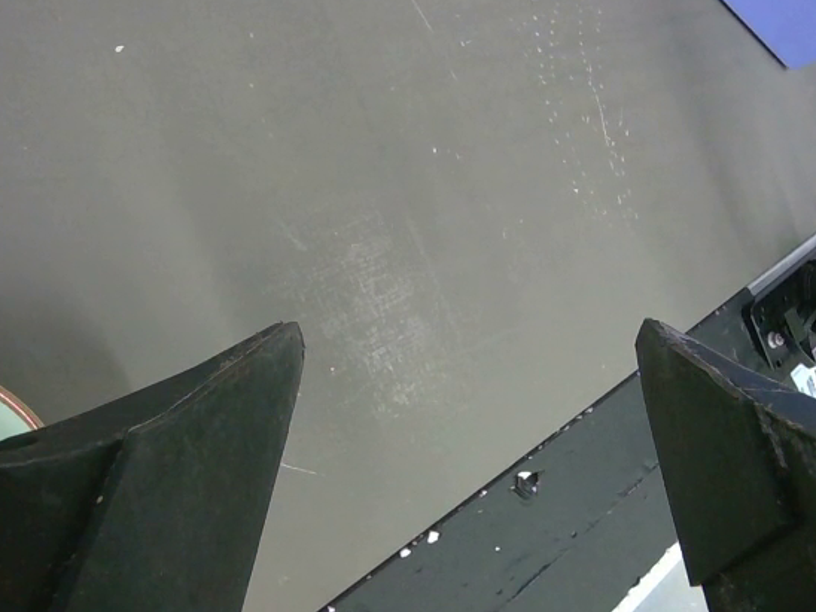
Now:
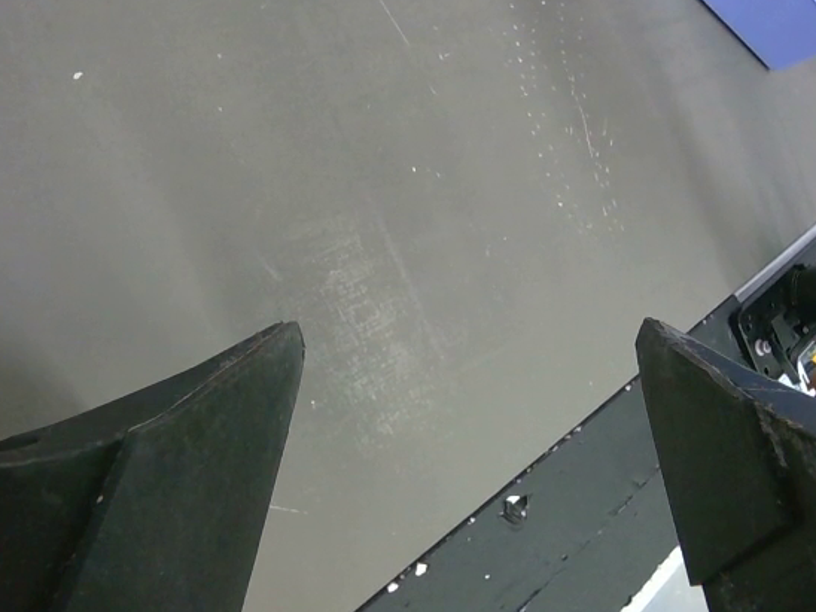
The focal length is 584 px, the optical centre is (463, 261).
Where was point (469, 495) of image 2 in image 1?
[482, 466]
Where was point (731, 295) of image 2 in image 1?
[744, 288]
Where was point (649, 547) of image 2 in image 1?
[658, 530]
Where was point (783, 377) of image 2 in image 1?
[798, 368]
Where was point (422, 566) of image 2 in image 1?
[434, 534]
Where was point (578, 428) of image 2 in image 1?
[589, 409]
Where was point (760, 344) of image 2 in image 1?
[772, 337]
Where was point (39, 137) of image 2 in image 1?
[83, 105]
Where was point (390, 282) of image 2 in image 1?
[409, 257]
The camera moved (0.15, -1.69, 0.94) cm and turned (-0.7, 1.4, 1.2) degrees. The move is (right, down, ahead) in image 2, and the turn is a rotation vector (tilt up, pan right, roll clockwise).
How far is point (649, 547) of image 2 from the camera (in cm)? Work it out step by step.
In image 1: (658, 530)
Lens distortion: small
Corrected for the turn = (658, 530) rotated by (0.7, -1.4, -1.2) degrees = (647, 515)
Disparity in y = 515 - 547 = -32 px
Pixels from centre = 515 - 261 = 254 px
Depth = (focal length · move down - pixels from centre · move ahead) / disparity = (584 · (-1.69) - 254 · 0.94) / (-32) = (-986.96 - 238.76) / (-32) = -1225.72 / (-32) = 38.3 cm
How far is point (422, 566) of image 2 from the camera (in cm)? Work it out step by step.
In image 1: (434, 534)
Lens distortion: small
Corrected for the turn = (434, 534) rotated by (0.7, -1.4, -1.2) degrees = (426, 526)
Disparity in y = 526 - 566 = -40 px
Pixels from centre = 526 - 261 = 265 px
Depth = (focal length · move down - pixels from centre · move ahead) / disparity = (584 · (-1.69) - 265 · 0.94) / (-40) = (-986.96 - 249.1) / (-40) = -1236.06 / (-40) = 30.9 cm
